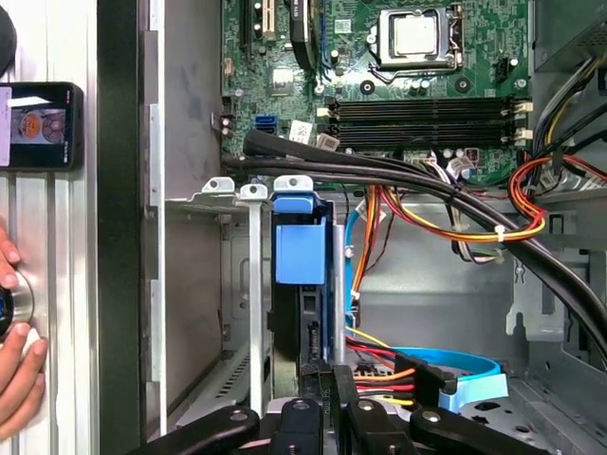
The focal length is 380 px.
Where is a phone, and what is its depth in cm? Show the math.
Pixel: (41, 113)
Edges: (41, 82), (41, 171)
Size in the image = 171 − 82 = 89 px
Physical size ≈ 7.9 cm
Depth = focal length × physical size ÷ size in the image = 380 × 7.9 ÷ 89 = 33.7 cm
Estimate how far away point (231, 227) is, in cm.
32.7
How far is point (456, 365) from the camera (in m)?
0.188
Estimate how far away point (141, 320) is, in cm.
15.7
